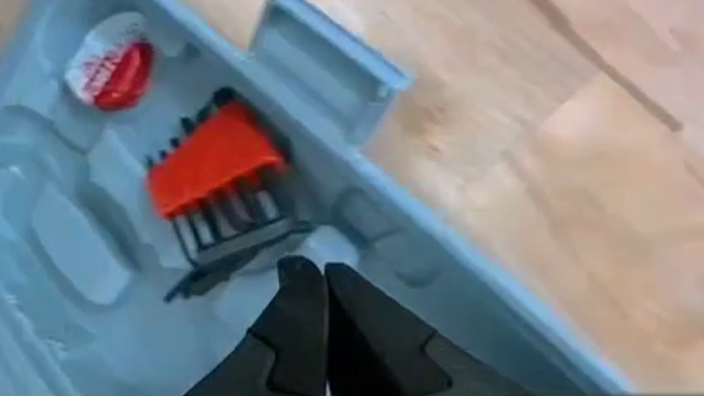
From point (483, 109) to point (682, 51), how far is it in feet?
0.14

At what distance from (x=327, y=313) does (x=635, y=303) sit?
0.285ft

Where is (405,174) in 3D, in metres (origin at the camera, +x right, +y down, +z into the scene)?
(0.014, -0.006, 0.153)

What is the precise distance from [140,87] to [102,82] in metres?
0.01

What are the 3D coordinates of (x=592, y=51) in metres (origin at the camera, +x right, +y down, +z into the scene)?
(0.056, -0.035, 0.139)

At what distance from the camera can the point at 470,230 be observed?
147mm

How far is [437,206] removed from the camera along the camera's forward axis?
0.491 feet

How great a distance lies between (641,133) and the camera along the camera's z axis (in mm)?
135

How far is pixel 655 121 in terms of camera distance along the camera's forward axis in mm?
135

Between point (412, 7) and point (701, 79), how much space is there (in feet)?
0.23

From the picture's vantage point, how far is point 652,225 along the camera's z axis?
13.4cm

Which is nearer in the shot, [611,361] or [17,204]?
[611,361]

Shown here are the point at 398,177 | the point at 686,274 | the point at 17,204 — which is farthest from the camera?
the point at 17,204

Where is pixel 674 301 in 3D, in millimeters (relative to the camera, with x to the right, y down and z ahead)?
(71, 23, 133)

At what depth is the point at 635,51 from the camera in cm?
13.6

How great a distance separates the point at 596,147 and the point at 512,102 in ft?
0.07

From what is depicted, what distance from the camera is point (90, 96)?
17.6 cm

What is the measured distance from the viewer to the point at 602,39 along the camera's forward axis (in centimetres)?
13.8

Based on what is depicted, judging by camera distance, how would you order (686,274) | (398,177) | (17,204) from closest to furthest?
(686,274) → (398,177) → (17,204)

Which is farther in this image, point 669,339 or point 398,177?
point 398,177

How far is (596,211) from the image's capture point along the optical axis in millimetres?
138

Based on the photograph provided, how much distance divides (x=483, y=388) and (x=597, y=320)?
0.09 m

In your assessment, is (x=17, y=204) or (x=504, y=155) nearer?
(x=504, y=155)
